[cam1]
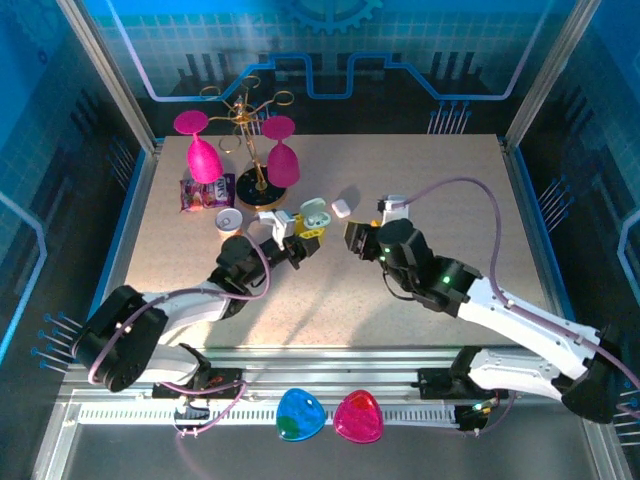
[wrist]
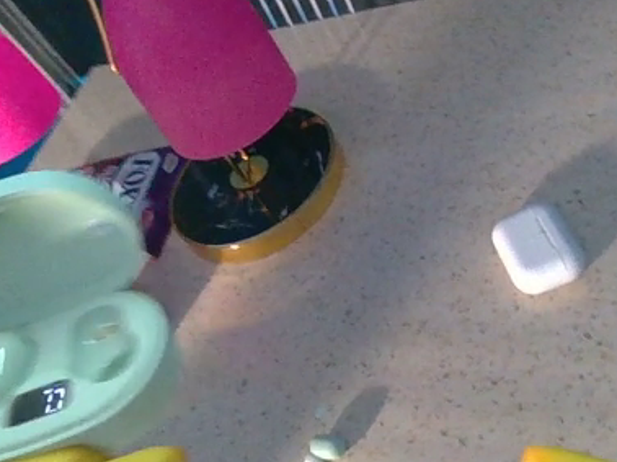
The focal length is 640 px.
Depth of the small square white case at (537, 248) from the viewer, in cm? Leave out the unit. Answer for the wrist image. 38.3
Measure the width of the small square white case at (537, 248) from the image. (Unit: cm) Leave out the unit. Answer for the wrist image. 4.3
